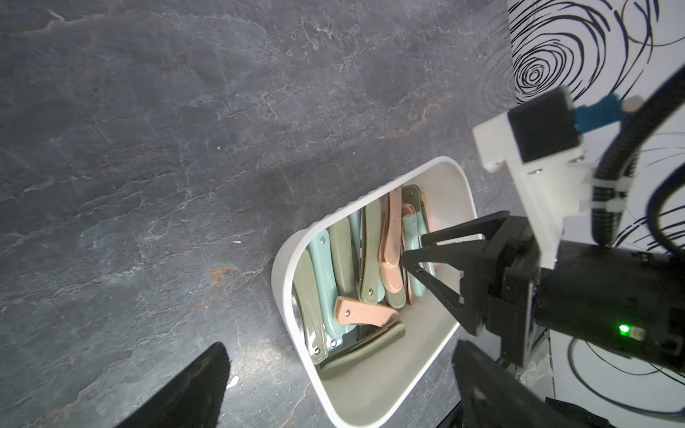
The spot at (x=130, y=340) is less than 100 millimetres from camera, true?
Nope.
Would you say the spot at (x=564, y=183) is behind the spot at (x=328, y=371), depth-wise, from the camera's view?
Nope.
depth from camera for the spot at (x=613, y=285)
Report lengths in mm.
127
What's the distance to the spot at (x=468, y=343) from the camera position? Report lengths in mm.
88
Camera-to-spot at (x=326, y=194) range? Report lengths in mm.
247
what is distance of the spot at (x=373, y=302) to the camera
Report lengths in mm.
237
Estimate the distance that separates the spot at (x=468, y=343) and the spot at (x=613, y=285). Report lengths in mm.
105
